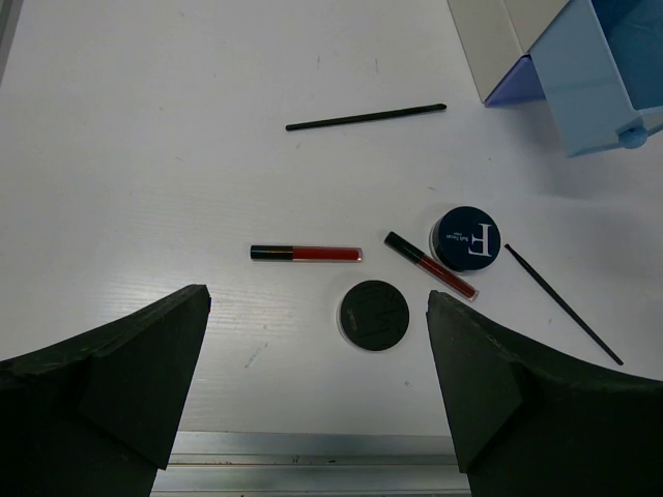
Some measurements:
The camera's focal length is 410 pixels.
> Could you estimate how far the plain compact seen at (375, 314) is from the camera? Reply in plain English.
Maybe 356 millimeters.
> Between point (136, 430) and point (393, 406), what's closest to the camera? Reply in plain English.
Point (136, 430) is in front.
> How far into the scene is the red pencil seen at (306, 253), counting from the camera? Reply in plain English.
About 381 millimeters.
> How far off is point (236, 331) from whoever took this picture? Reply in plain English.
Depth: 364 millimeters.
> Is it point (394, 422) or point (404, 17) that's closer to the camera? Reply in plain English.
Point (394, 422), by the look of it.
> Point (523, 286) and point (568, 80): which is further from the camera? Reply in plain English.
Point (523, 286) is further.
